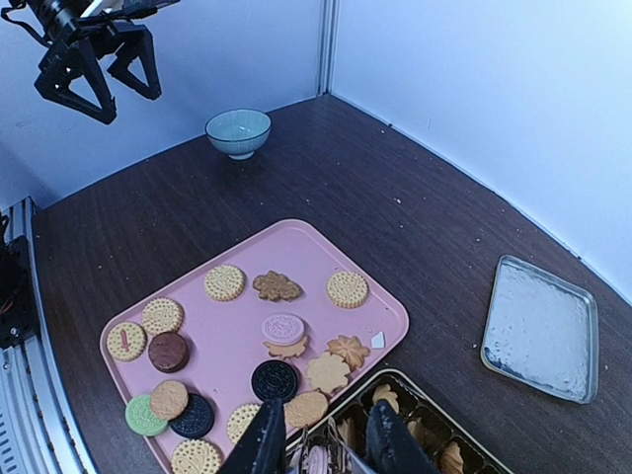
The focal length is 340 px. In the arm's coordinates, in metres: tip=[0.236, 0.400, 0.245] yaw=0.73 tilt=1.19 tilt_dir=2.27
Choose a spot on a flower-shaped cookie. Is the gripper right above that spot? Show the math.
Flower-shaped cookie: at (348, 348)
Going straight down, the gripper lands at: (309, 469)
Offset right in the image ~ 0.038 m
Offset up in the image ~ 0.123 m
Image right, in the arm's axes = (cos(yaw), sin(yaw)) = (cos(0.73), sin(0.73)) = (0.745, 0.667)
Image up, in the arm's axes = (-sin(yaw), cos(yaw)) = (-0.667, 0.745)
Move = offset right * image right + offset up * image up = 0.038 * (0.745, 0.667) + 0.123 * (-0.667, 0.745) = (-0.054, 0.117) m
Goal = tip + move = (0.236, 0.400) + (-0.054, 0.117) = (0.182, 0.517) m
Length of the move = sqrt((-0.054)**2 + 0.117**2) = 0.129 m
Lined up (within 0.02 m)? 0.129 >= 0.02, so no
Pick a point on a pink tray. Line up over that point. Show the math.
Pink tray: at (222, 331)
Going straight down, the gripper lands at: (309, 469)
Offset right in the image ~ -0.096 m
Offset up in the image ~ 0.140 m
Image right, in the arm's axes = (cos(yaw), sin(yaw)) = (cos(0.73), sin(0.73)) = (0.745, 0.667)
Image up, in the arm's axes = (-sin(yaw), cos(yaw)) = (-0.667, 0.745)
Move = offset right * image right + offset up * image up = -0.096 * (0.745, 0.667) + 0.140 * (-0.667, 0.745) = (-0.165, 0.040) m
Goal = tip + move = (0.236, 0.400) + (-0.165, 0.040) = (0.071, 0.440) m
Length of the move = sqrt((-0.165)**2 + 0.040**2) = 0.170 m
Lined up already (within 0.02 m)? 0.170 >= 0.02, so no
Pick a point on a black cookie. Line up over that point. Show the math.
Black cookie: at (196, 420)
Going straight down, the gripper lands at: (309, 469)
Offset right in the image ~ -0.107 m
Offset up in the image ~ 0.037 m
Image right, in the arm's axes = (cos(yaw), sin(yaw)) = (cos(0.73), sin(0.73)) = (0.745, 0.667)
Image up, in the arm's axes = (-sin(yaw), cos(yaw)) = (-0.667, 0.745)
Move = offset right * image right + offset up * image up = -0.107 * (0.745, 0.667) + 0.037 * (-0.667, 0.745) = (-0.104, -0.044) m
Goal = tip + move = (0.236, 0.400) + (-0.104, -0.044) = (0.132, 0.356) m
Length of the move = sqrt((-0.104)**2 + (-0.044)**2) = 0.113 m
Lined up already (within 0.02 m)? 0.113 >= 0.02, so no
